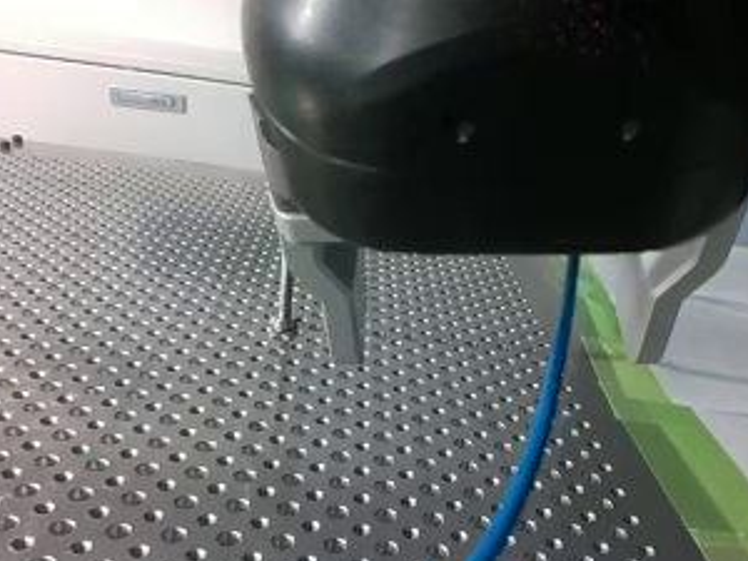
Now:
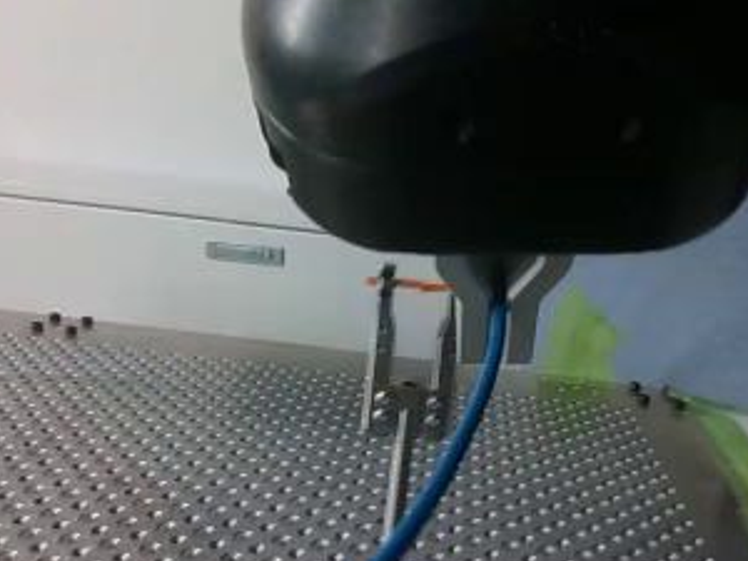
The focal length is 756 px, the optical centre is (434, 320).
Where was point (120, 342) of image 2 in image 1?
[51, 156]
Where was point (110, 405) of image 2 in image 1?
[55, 193]
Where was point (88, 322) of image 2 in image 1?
[18, 140]
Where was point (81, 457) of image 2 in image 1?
[40, 222]
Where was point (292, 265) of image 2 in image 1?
[195, 114]
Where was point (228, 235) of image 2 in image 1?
[131, 82]
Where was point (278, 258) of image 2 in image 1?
[180, 105]
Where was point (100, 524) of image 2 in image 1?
[68, 257]
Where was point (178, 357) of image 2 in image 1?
[104, 167]
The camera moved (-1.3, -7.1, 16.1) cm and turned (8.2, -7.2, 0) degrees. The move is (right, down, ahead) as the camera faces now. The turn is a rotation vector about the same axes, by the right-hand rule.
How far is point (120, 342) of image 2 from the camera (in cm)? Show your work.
Match in image 1: (51, 156)
Lens distortion: small
Corrected for the turn = (51, 156) rotated by (-8.2, 7.2, 0) degrees = (170, 272)
Parallax in y = 272 - 342 = -70 px
Pixels from centre = 272 - 320 = -48 px
Depth = (focal length * move down - pixels from centre * move ahead) / parallax = (756 * (-7.1) - (-48) * 16.1) / (-70) = (-5367.6 - (-772.8)) / (-70) = -4594.8 / (-70) = 65.6 cm
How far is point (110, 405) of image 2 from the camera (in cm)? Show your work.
Match in image 1: (55, 193)
Lens distortion: small
Corrected for the turn = (55, 193) rotated by (-8.2, 7.2, 0) degrees = (172, 306)
Parallax in y = 306 - 405 = -99 px
Pixels from centre = 306 - 320 = -14 px
Depth = (focal length * move down - pixels from centre * move ahead) / parallax = (756 * (-7.1) - (-14) * 16.1) / (-99) = (-5367.6 - (-225.4)) / (-99) = -5142.2 / (-99) = 51.9 cm
